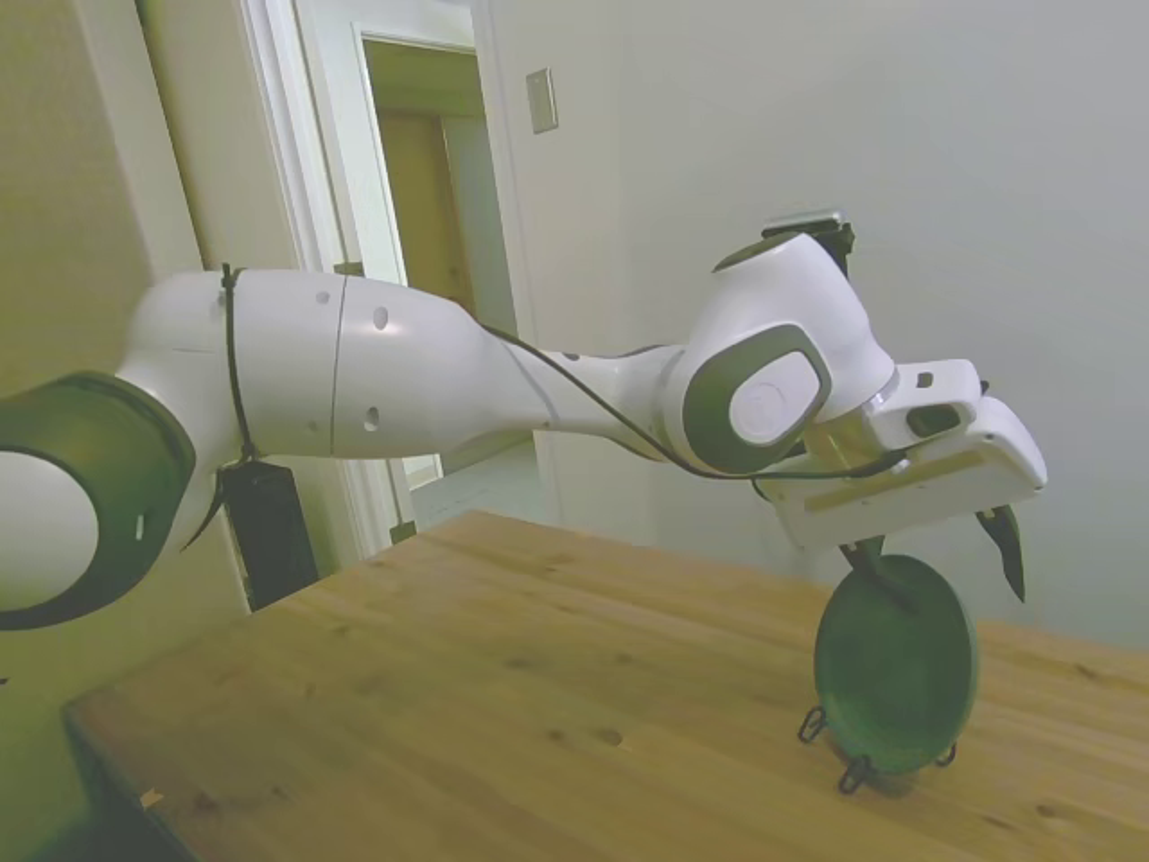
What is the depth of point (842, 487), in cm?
56.0
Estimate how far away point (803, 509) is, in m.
0.584
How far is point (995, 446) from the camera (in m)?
0.485
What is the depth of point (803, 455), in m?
0.574
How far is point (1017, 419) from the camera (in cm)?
48.7
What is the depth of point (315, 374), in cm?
37.1
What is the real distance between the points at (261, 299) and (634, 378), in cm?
27.2
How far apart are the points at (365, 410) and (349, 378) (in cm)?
2.0
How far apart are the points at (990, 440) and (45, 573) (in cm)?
54.4
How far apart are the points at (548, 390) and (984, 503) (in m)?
0.330
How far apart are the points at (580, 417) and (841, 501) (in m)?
0.219
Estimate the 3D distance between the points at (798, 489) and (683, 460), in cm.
13.5
